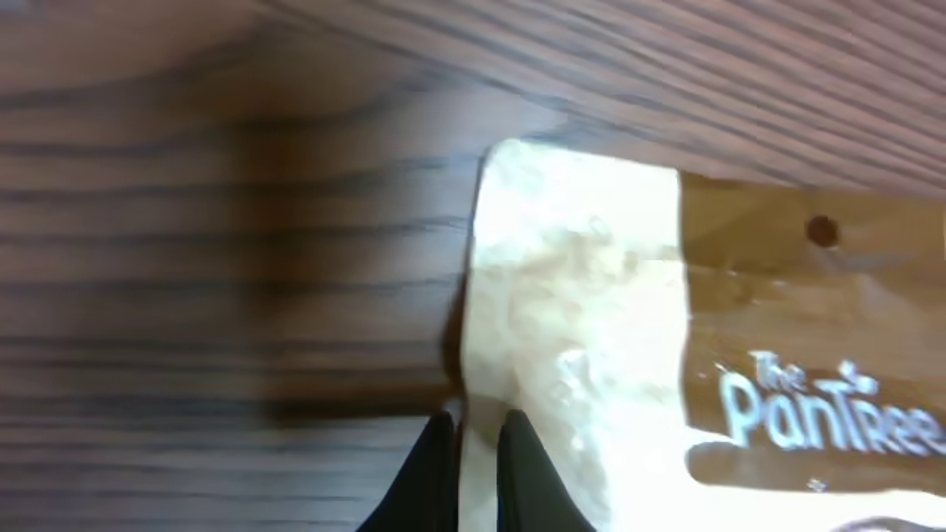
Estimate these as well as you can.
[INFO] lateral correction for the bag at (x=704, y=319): right
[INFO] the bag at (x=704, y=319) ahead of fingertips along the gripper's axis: 2.2 centimeters
